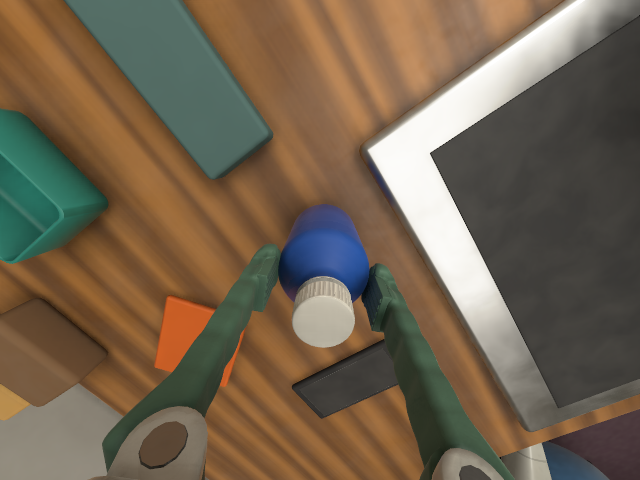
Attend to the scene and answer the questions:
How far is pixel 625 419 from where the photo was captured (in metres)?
1.442

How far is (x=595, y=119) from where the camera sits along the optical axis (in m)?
0.197

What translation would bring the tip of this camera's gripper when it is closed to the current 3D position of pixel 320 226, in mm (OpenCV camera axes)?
(-1, -35, -11)

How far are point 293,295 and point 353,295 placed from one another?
0.133 feet

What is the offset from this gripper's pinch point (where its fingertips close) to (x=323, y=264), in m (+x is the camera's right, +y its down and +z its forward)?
(0.000, -0.011, -0.029)

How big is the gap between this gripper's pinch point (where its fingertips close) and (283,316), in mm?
147

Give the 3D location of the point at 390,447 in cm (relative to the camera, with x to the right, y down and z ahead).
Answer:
(11.1, 32.7, 37.6)

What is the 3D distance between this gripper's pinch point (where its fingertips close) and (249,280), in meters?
0.060

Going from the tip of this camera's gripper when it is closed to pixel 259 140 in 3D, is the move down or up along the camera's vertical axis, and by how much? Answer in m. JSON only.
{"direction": "up", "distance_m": 0.110}

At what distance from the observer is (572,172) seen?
0.212 m

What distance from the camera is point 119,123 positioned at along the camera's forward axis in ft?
0.737

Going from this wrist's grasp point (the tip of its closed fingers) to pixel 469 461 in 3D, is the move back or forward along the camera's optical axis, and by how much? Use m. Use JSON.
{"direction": "back", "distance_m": 0.112}

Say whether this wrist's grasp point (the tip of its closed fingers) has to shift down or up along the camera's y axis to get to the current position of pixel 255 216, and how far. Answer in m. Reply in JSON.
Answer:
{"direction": "up", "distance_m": 0.051}

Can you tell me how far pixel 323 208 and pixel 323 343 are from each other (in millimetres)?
125

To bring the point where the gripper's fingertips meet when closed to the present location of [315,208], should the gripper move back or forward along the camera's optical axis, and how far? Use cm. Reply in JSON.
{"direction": "forward", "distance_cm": 4.7}

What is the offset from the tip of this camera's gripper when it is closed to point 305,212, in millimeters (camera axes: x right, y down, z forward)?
(-15, -52, 49)

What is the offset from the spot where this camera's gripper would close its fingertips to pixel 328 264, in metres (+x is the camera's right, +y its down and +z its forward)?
(0.004, -0.011, -0.028)

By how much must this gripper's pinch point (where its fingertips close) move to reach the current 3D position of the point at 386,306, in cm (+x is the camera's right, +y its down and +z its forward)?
(3.7, 1.3, -3.5)

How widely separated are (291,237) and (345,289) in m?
0.059

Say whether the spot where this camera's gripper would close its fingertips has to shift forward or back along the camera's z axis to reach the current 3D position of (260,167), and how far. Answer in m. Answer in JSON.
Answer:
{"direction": "forward", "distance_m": 0.061}
